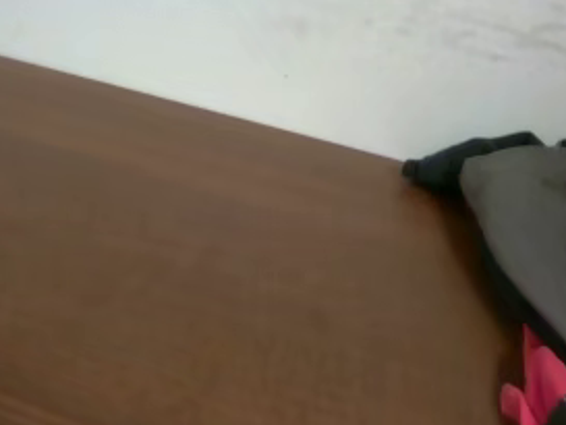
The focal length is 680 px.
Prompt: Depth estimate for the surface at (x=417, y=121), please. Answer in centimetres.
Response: 61.4 cm

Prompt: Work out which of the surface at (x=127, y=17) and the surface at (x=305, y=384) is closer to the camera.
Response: the surface at (x=305, y=384)

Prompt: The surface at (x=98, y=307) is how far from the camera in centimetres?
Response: 37.0 cm

